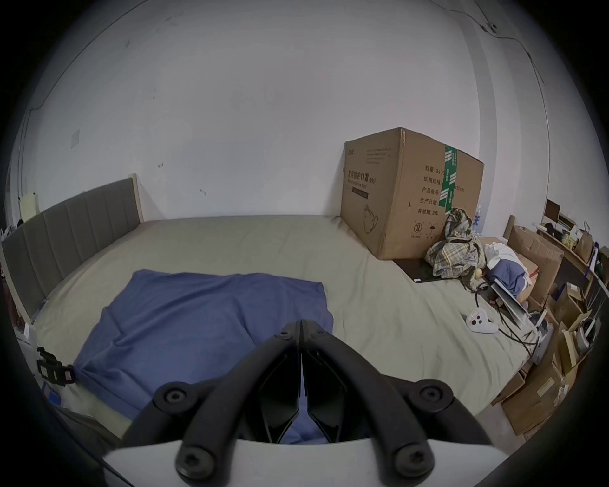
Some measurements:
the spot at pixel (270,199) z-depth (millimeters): 1124
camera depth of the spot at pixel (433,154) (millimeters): 498
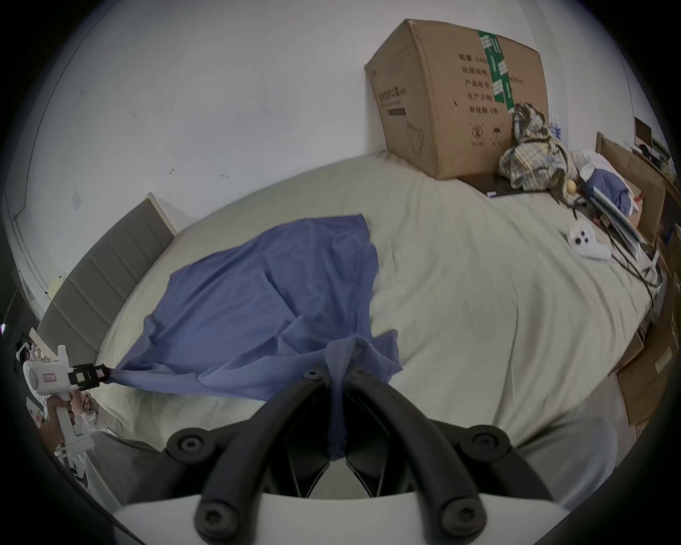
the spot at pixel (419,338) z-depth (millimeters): 220
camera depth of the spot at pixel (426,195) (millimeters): 460
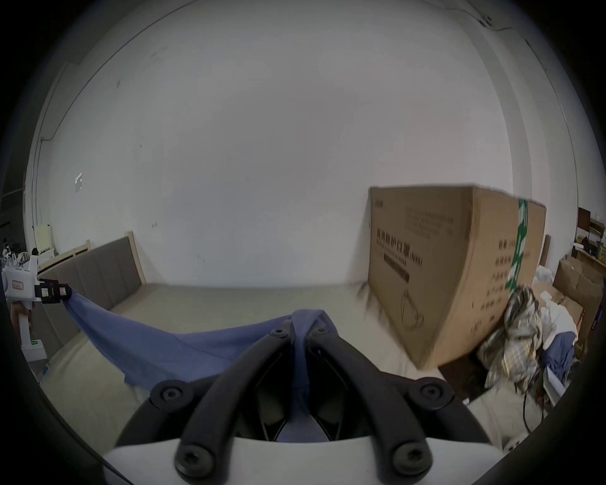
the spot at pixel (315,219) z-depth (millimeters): 851
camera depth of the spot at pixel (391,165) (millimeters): 763
